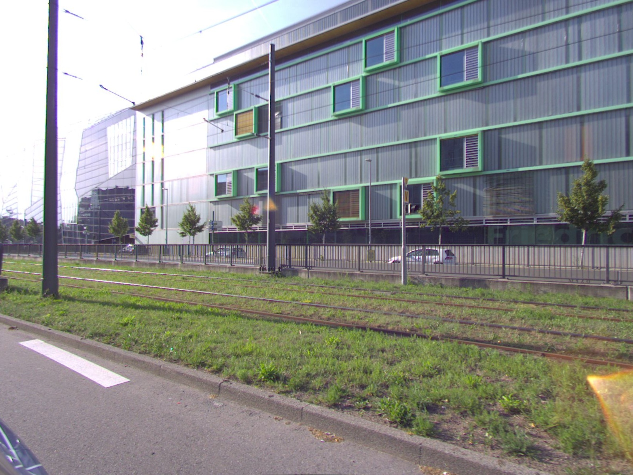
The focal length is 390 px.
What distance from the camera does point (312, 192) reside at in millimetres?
43130

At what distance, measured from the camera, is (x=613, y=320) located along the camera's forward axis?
22.9 ft

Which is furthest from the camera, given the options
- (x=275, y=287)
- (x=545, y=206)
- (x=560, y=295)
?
(x=545, y=206)

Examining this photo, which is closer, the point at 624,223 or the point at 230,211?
the point at 624,223

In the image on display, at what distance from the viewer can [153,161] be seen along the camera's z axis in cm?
6218

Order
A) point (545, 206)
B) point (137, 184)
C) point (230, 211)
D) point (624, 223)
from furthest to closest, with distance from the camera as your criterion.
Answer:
1. point (137, 184)
2. point (230, 211)
3. point (545, 206)
4. point (624, 223)

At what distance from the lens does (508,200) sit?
1251 inches

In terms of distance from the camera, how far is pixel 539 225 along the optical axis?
30.5 metres

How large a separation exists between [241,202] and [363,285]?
3898 cm

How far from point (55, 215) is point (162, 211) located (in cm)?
5321

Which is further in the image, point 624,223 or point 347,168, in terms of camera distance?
point 347,168

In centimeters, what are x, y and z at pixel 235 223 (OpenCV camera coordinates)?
(-864, -146, 4206)

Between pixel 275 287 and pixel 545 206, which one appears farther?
pixel 545 206

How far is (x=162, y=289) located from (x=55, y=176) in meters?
4.20

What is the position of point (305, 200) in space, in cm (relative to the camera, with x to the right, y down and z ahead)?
(-121, -404, 4388)

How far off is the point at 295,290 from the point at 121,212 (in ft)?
213

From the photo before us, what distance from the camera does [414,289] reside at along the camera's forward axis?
11.9 meters

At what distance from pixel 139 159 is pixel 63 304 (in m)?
61.7

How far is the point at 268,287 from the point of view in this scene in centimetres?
1300

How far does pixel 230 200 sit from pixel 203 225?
658 centimetres

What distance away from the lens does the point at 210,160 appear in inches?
2122

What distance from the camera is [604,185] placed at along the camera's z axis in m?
24.5

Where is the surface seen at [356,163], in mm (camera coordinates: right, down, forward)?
(4094, -7283, 40166)
